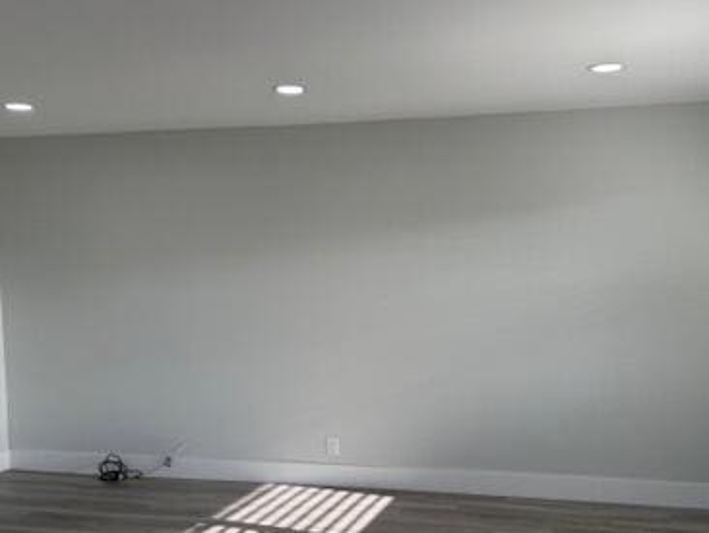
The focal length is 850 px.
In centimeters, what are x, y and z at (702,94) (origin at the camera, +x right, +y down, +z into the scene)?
(184, -91, 449)

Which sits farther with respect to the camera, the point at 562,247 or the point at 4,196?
the point at 4,196

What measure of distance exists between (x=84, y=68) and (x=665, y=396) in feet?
11.5

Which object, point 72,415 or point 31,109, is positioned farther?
point 72,415

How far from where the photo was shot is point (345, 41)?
3.41 m

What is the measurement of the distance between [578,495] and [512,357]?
0.92 metres

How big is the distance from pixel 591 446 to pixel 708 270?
1.22 m

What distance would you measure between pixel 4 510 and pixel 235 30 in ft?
10.9

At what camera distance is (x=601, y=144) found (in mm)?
4878

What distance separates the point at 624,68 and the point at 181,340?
10.9 feet

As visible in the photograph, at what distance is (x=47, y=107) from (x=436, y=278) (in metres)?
2.40

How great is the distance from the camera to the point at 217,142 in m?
5.64

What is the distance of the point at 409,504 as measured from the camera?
4.94 m

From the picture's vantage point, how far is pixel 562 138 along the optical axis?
494 cm

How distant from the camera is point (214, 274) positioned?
18.5 ft

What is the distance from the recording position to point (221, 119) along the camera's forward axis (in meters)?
5.25

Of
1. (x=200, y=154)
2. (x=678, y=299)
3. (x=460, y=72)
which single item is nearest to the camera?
(x=460, y=72)

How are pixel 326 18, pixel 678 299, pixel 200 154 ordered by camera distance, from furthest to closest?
pixel 200 154 > pixel 678 299 > pixel 326 18

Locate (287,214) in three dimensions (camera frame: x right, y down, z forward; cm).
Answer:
(-42, -32, 548)

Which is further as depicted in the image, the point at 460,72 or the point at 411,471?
the point at 411,471

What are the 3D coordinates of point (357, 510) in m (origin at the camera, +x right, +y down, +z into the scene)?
(0.02, 1.42, 4.84)

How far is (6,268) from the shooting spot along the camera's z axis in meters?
6.08

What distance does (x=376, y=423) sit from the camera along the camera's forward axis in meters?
5.32
